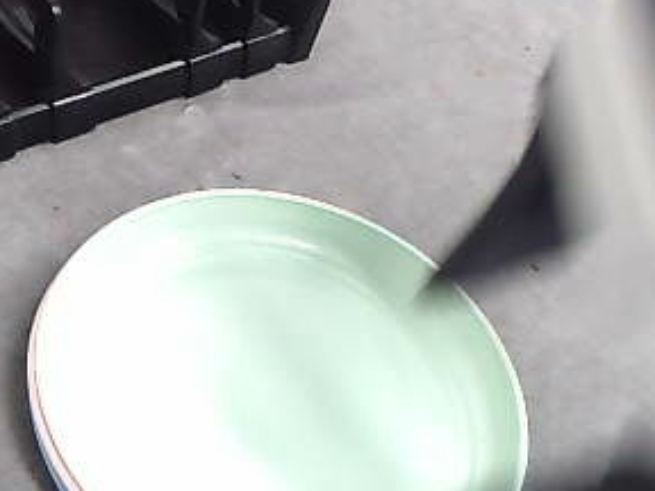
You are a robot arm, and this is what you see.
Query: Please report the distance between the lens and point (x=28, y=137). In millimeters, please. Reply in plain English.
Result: The z-distance from the camera to point (x=28, y=137) is 490 millimeters.
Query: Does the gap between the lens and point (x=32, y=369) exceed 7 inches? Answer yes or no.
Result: Yes.
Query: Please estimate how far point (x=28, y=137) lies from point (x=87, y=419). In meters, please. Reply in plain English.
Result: As the crow flies, point (x=28, y=137) to point (x=87, y=419) is 0.15 meters.
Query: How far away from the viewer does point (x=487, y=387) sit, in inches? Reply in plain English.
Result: Point (x=487, y=387) appears at a camera distance of 19 inches.
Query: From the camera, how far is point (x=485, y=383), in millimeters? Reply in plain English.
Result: Looking through the camera, point (x=485, y=383) is about 488 millimeters away.
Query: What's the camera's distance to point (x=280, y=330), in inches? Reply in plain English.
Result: Point (x=280, y=330) sits 19 inches from the camera.
